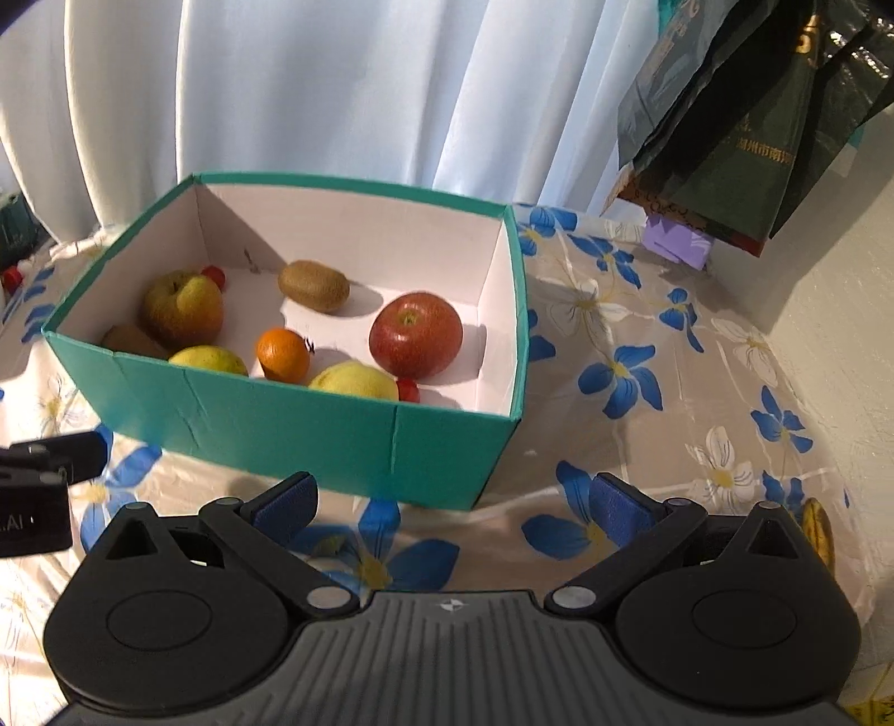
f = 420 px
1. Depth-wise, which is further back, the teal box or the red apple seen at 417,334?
The red apple
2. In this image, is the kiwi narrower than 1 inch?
No
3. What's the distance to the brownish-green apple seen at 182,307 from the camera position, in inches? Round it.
Approx. 10 inches
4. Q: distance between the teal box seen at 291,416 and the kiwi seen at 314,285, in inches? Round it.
Approx. 7 inches
